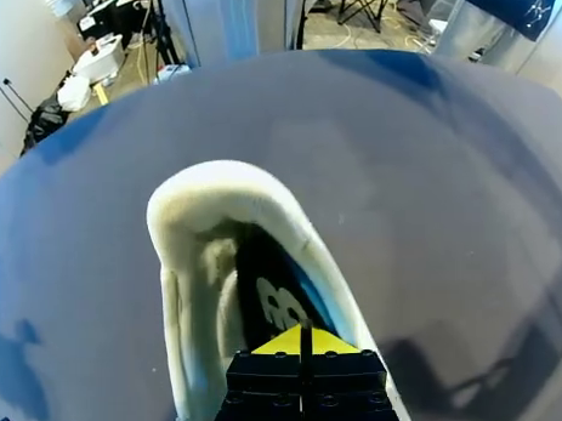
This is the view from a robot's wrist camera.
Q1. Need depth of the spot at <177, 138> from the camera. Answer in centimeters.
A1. 22.5

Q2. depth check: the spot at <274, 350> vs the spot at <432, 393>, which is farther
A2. spot at <432, 393>

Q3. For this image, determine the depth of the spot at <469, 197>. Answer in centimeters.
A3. 19.2

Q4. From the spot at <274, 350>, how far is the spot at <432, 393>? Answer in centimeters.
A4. 15.0

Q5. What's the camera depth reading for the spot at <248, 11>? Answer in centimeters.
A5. 42.9

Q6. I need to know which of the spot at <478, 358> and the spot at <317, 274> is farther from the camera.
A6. spot at <478, 358>

